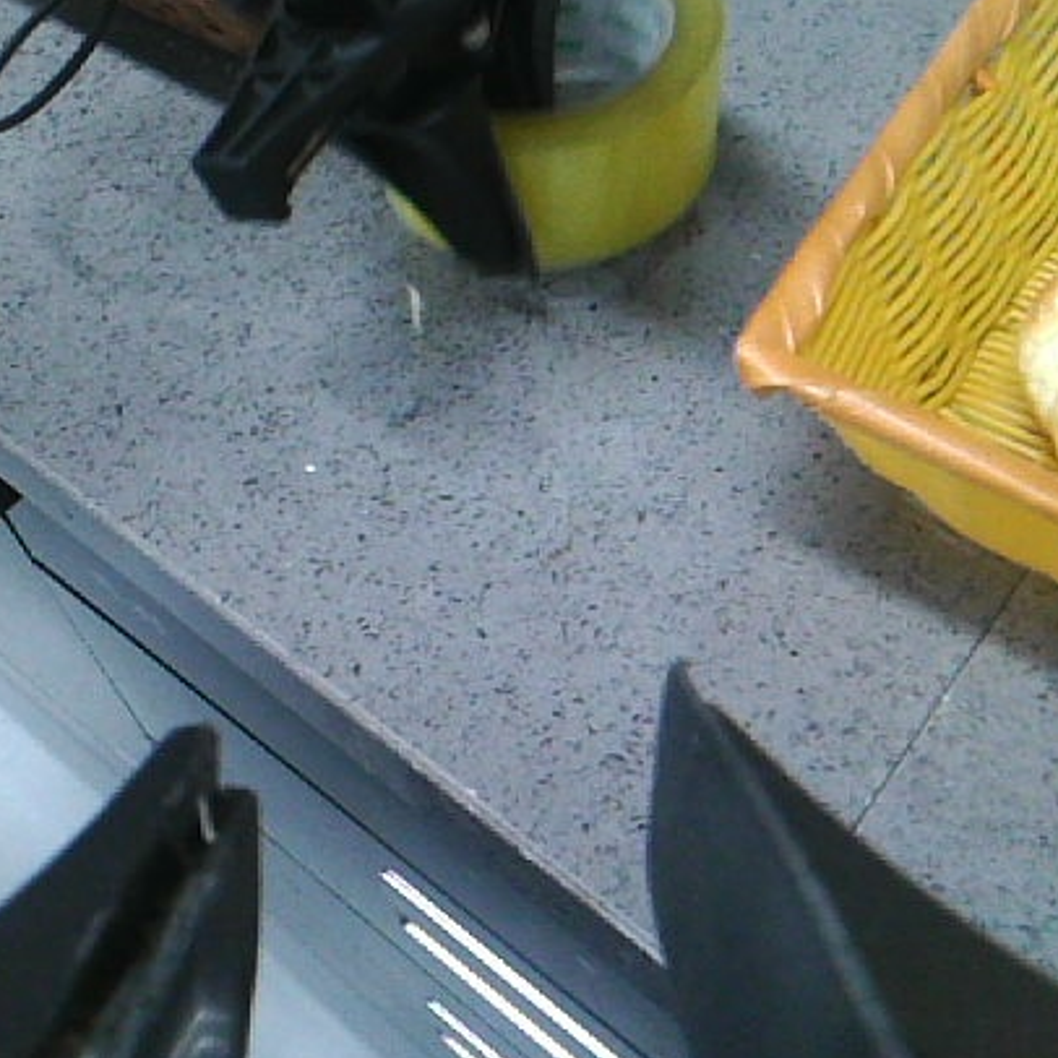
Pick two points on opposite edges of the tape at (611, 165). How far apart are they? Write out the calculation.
Physical size: about 7.1 cm
Opposite edges: (500, 140), (720, 65)
Size in the image = sqrt((720 - 500)^2 + (140 - 65)^2) = 232 px
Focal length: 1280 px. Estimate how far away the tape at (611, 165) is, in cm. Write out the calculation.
Depth = focal length * physical size / size in the image = 1280 * 7.1 / 232 = 39.2 cm
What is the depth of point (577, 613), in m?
0.346
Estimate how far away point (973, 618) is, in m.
0.335
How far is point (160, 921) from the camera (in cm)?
8.6
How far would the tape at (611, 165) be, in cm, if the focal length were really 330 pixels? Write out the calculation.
Depth = focal length * physical size / size in the image = 330 * 7.1 / 232 = 10.1 cm
